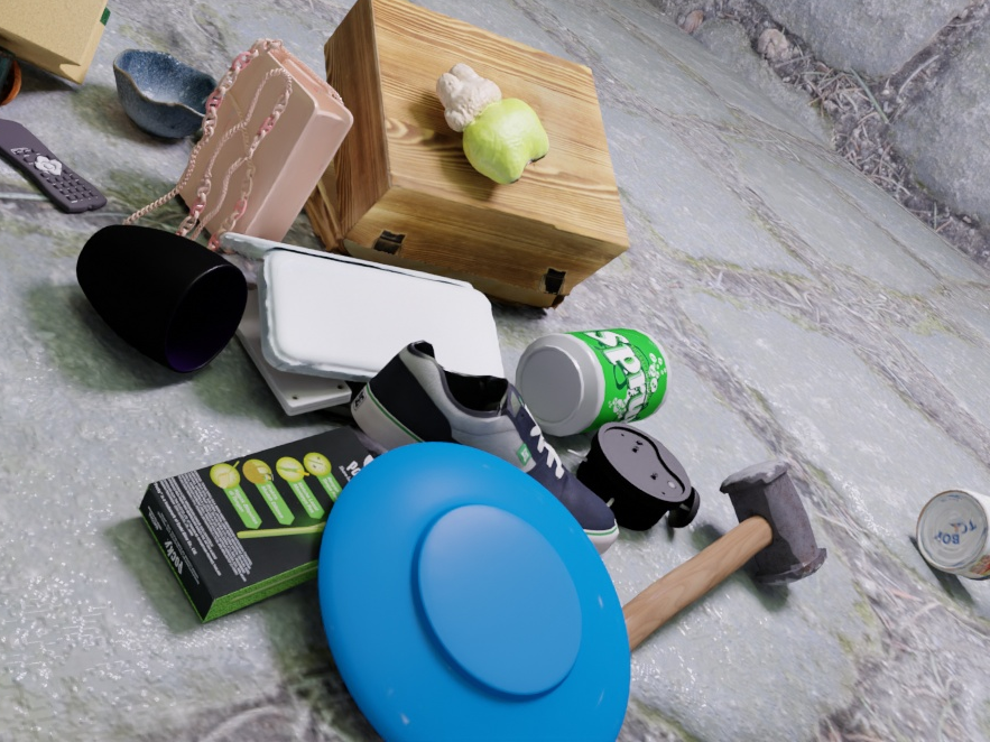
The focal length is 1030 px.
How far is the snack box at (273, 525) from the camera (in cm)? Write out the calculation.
Edges: (155, 543), (380, 452)
Actual size across the line of sight ≈ 14.6 cm
Size in the image = sqrt((380 - 155)^2 + (543 - 452)^2) = 243 px
Distance = focal length * actual size / size in the image = 1030 * 14.6 / 243 = 61.9 cm
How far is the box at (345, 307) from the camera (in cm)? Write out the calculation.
Edges: (220, 239), (503, 374)
Actual size across the line of sight ≈ 24.5 cm
Size in the image = sqrt((503 - 220)^2 + (374 - 239)^2) = 314 px
Distance = focal length * actual size / size in the image = 1030 * 24.5 / 314 = 80.4 cm
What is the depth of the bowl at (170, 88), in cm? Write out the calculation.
Edges: (115, 84), (216, 84)
Actual size across the line of sight ≈ 9.6 cm
Size in the image = 216 - 115 = 101 px
Distance = focal length * actual size / size in the image = 1030 * 9.6 / 101 = 97.9 cm
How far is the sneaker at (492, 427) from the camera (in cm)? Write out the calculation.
Edges: (350, 403), (618, 533)
Actual size across the line of sight ≈ 21.5 cm
Size in the image = sqrt((618 - 350)^2 + (533 - 403)^2) = 298 px
Distance = focal length * actual size / size in the image = 1030 * 21.5 / 298 = 74.3 cm
